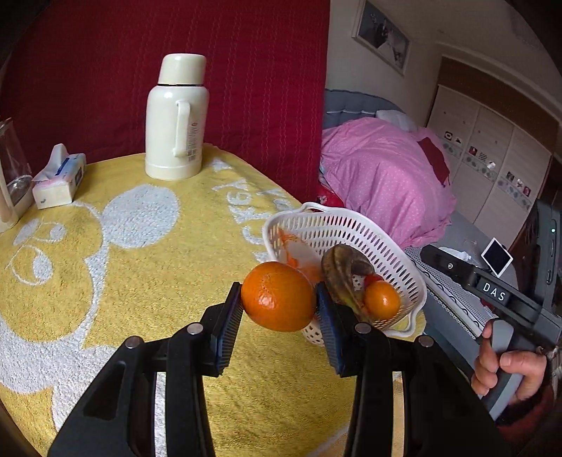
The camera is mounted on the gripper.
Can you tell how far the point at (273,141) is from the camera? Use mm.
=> The point at (273,141) sits about 1005 millimetres away.
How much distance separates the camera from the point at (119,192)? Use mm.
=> Approximately 302 millimetres.
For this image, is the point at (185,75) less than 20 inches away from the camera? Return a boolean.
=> True
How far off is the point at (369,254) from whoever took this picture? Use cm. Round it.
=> Approximately 27 centimetres.
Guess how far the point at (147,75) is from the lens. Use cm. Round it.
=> Approximately 56 centimetres.
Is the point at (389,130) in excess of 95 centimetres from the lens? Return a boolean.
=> True
